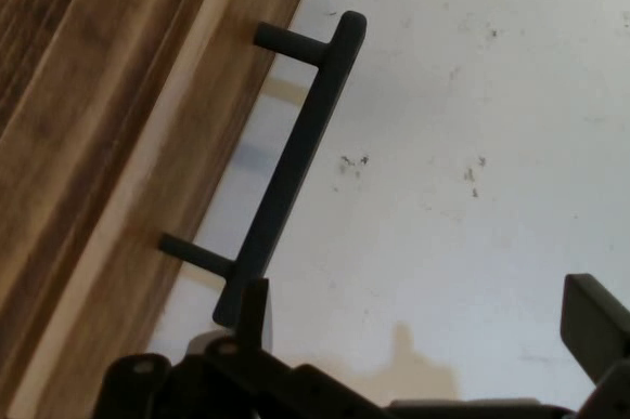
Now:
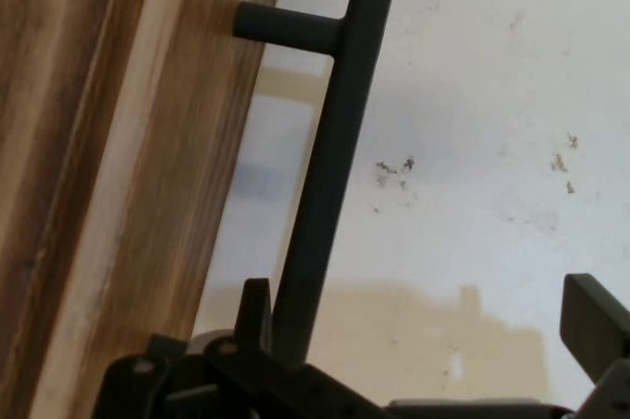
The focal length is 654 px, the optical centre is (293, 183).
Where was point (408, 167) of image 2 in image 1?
[363, 162]
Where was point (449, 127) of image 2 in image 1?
[397, 138]
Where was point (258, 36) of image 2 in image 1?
[270, 46]
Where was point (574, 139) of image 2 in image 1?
[483, 159]
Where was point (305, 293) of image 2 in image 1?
[273, 217]
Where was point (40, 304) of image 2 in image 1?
[108, 174]
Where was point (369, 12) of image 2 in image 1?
[346, 40]
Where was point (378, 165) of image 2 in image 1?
[342, 157]
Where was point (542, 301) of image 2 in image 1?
[443, 269]
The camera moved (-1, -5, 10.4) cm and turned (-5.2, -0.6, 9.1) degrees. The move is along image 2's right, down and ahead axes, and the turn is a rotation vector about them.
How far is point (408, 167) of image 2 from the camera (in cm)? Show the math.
In image 1: (363, 162)
Lens distortion: small
Corrected for the turn = (363, 162) rotated by (5.2, 0.6, -9.1) degrees = (362, 91)
Shift in y = 91 - 167 = -76 px
Pixels from centre = 91 - 183 = -92 px
Depth = (focal length · move down - pixels from centre · move ahead) / shift = (654 · (-5) - (-92) · 10.4) / (-76) = (-3270 - (-956.8)) / (-76) = -2313.2 / (-76) = 30.4 cm
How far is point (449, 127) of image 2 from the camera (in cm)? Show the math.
In image 1: (397, 138)
Lens distortion: small
Corrected for the turn = (397, 138) rotated by (5.2, 0.6, -9.1) degrees = (392, 61)
Shift in y = 61 - 127 = -66 px
Pixels from centre = 61 - 183 = -122 px
Depth = (focal length · move down - pixels from centre · move ahead) / shift = (654 · (-5) - (-122) · 10.4) / (-66) = (-3270 - (-1268.8)) / (-66) = -2001.2 / (-66) = 30.3 cm
